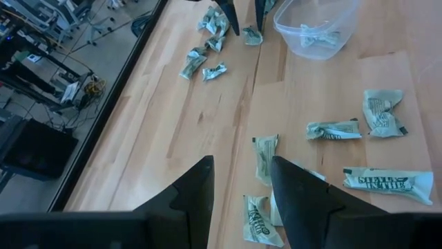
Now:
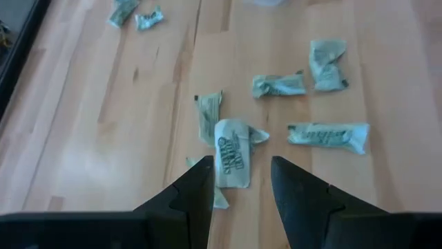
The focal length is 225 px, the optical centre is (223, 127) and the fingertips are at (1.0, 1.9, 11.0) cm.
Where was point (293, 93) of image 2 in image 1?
[347, 137]
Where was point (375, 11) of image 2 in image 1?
[433, 62]
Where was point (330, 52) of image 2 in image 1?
[385, 100]
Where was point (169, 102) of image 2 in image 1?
[229, 143]
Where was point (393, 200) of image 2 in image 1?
out of view
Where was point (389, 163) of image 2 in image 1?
out of view
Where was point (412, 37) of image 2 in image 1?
out of view
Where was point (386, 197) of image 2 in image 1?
out of view
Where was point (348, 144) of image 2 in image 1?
[411, 193]
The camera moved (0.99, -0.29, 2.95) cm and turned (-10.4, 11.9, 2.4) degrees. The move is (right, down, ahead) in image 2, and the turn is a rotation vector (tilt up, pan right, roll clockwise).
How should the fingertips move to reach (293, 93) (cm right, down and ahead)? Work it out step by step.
Same point in image 1: (347, 137)
Lens distortion: small
Corrected for the turn = (347, 137) rotated by (10.4, -11.9, -2.4) degrees = (292, 93)
Shift in x = 292 - 293 = -1 px, too small to triangulate
Estimated depth ≈ 21.6 cm
Right of the camera = (x - centre x) × depth / focal length = (293 - 223) × 21.6 / 225 = 6.7 cm
Down from the camera = (y - centre y) × depth / focal length = (93 - 127) × 21.6 / 225 = -3.3 cm
From the fingertips = (right, down, depth) - fingertips = (6.7, -3.3, 21.6) - (1.0, 1.9, 11.0) = (5.7, -5.2, 10.6) cm
Is that point where the fingertips would close? no
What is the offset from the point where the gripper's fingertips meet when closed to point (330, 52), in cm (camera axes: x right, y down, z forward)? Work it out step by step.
Same point in image 1: (385, 100)
Lens distortion: small
Corrected for the turn = (385, 100) rotated by (10.4, -11.9, -2.4) degrees = (325, 57)
Shift in x = 325 - 330 = -5 px, too small to triangulate
Estimated depth ≈ 21.1 cm
Right of the camera ≈ 10.2 cm
Down from the camera ≈ -7.1 cm
From the fingertips = (right, down, depth) - fingertips = (10.2, -7.1, 21.1) - (1.0, 1.9, 11.0) = (9.2, -9.0, 10.1) cm
Is that point where the fingertips would close? no
